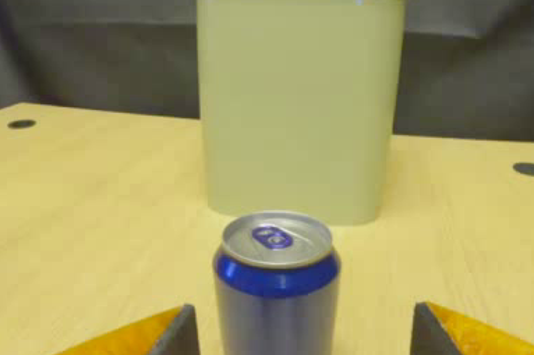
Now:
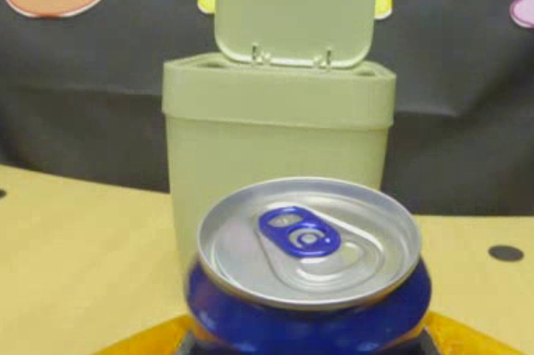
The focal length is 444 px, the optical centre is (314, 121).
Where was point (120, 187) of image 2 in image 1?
[145, 115]
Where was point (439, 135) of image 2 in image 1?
[461, 56]
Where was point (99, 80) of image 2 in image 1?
[129, 13]
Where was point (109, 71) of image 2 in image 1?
[140, 4]
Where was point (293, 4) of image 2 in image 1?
out of view
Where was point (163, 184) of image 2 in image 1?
[192, 100]
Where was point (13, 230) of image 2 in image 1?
[40, 152]
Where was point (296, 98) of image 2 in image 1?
out of view
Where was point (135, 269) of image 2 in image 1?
[157, 179]
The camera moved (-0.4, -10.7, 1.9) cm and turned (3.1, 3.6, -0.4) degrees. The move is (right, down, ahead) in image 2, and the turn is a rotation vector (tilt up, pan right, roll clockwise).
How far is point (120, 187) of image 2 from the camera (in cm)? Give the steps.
Same point in image 1: (145, 115)
Lens distortion: too large to triangulate
Depth ≈ 75.5 cm
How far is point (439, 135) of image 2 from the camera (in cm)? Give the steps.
Same point in image 1: (461, 56)
Lens distortion: too large to triangulate
Depth ≈ 73.2 cm
